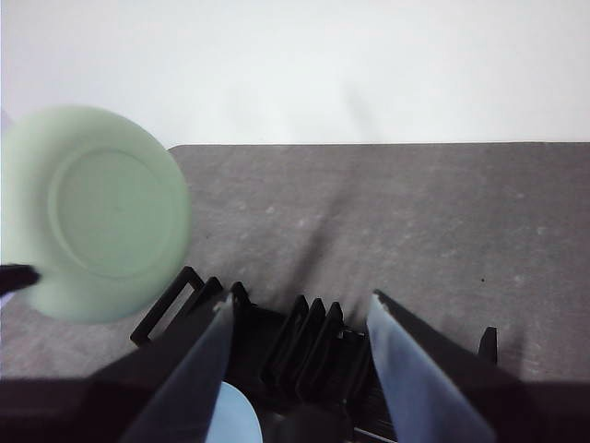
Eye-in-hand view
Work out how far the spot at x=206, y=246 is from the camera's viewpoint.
It's 73.2 centimetres away.
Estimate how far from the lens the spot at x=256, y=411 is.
Depth: 48.4 centimetres.
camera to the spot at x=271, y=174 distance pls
About 83.8 centimetres.
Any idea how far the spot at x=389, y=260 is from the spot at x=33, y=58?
Around 106.2 centimetres, point to point.
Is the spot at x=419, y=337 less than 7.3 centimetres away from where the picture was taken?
no
